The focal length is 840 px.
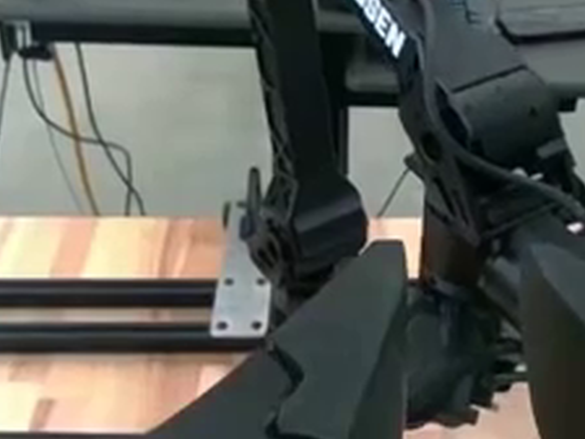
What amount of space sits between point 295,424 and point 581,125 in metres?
2.516

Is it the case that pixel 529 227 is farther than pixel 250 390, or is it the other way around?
pixel 529 227

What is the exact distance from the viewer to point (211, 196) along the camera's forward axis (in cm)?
218.5

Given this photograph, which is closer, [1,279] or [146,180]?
[1,279]

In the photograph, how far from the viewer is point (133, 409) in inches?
29.40

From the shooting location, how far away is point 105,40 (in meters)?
0.986

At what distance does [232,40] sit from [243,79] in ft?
5.544

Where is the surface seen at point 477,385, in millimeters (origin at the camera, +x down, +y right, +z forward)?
(101, 113, 515)

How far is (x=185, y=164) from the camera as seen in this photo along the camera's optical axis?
2287mm

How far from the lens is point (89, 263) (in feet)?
2.873

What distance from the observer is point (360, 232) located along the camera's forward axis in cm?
69.4

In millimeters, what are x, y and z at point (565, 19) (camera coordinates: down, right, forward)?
(-266, 364, 1073)

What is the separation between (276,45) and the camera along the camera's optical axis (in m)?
0.598

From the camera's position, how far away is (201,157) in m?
2.317

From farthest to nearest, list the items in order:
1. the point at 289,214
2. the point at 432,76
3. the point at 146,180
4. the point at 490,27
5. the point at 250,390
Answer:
the point at 146,180
the point at 490,27
the point at 289,214
the point at 432,76
the point at 250,390

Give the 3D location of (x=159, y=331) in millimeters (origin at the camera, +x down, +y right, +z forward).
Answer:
(99, -117, 790)

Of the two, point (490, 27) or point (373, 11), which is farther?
point (490, 27)

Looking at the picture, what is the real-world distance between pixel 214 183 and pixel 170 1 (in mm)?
1243

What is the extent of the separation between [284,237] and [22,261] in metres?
0.324

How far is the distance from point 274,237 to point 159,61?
6.976 feet

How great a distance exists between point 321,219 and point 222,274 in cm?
17.5

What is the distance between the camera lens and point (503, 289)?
1.535ft

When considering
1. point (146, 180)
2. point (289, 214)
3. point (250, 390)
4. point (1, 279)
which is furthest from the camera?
point (146, 180)
